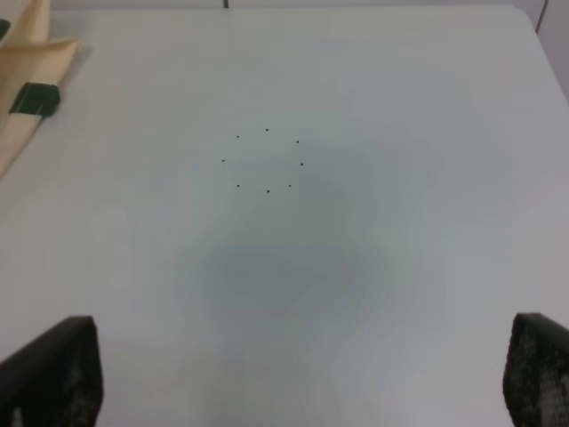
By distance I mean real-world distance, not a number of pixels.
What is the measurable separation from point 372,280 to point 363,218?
2.54 inches

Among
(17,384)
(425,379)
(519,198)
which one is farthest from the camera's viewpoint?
(519,198)

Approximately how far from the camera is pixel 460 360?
14.95 inches

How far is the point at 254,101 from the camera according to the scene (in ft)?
1.903

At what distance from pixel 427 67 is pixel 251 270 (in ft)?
1.083

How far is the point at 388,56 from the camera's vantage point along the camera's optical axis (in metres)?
0.622

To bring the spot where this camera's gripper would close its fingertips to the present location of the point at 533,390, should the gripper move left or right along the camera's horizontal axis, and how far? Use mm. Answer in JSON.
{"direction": "right", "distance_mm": 46}

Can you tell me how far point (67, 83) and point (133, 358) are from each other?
1.208ft

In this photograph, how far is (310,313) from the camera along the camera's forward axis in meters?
0.408

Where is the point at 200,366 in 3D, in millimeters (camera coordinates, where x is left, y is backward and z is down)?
(59, -385, 107)

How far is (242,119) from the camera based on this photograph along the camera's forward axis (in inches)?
22.13

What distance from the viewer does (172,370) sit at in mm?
384

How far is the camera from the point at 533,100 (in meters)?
0.559

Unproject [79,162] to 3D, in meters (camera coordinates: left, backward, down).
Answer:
(0.199, -0.530, -0.054)

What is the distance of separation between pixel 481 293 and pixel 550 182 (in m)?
0.143

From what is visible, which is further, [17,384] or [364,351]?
[364,351]

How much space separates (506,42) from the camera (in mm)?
628

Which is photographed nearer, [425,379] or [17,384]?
[17,384]

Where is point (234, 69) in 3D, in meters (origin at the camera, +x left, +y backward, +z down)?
(0.056, -0.621, -0.170)

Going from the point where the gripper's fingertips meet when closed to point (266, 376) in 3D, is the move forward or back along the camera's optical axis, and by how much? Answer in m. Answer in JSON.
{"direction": "forward", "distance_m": 0.258}

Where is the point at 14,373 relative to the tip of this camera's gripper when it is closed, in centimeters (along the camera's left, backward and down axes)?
(4.9, 3.0, -0.5)

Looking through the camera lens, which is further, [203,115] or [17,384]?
[203,115]

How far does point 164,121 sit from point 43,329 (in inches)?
9.81

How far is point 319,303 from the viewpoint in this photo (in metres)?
0.414

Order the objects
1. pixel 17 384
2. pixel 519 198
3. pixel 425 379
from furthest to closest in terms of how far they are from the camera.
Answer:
pixel 519 198
pixel 425 379
pixel 17 384

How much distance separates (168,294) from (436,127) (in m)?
0.308

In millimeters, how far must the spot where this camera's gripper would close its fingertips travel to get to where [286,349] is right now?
279
